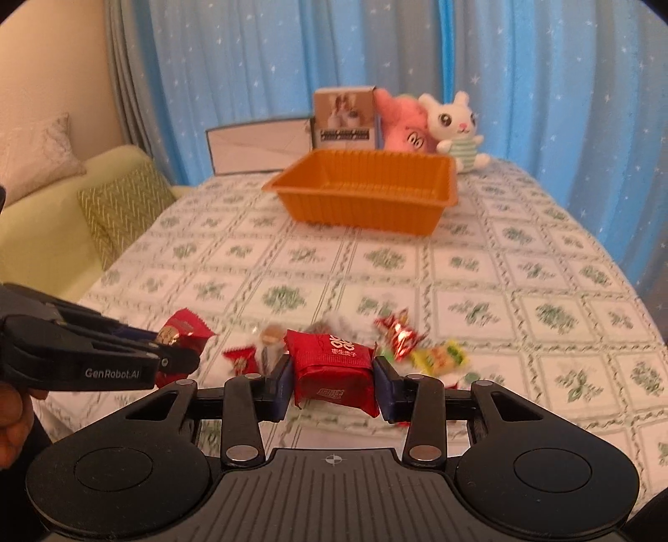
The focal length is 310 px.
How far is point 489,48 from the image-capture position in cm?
54.6

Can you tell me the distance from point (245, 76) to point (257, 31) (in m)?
0.19

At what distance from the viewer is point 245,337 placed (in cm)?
30.1

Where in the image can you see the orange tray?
[368,192]

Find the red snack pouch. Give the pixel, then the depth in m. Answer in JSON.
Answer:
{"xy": [331, 368], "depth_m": 0.126}

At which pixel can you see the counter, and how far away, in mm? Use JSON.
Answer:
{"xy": [501, 271], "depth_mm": 346}

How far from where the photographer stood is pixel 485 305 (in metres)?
0.30

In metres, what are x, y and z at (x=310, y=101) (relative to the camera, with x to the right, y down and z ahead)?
(-0.078, -0.635, 0.926)

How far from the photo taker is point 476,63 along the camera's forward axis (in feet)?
1.93

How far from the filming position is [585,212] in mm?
704

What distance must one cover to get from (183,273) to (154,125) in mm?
1298

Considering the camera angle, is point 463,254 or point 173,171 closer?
point 463,254

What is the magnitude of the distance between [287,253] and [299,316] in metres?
0.12

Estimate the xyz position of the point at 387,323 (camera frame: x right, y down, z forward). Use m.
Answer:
(0.049, 0.032, 0.284)

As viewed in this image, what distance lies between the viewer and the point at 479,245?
0.39 m

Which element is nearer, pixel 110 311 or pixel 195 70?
pixel 110 311

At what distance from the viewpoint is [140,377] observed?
5.02 inches

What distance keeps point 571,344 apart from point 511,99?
724 mm

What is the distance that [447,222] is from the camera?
0.44 metres

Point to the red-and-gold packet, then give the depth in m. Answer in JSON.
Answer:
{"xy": [180, 333], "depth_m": 0.199}

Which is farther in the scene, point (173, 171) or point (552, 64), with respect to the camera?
point (173, 171)
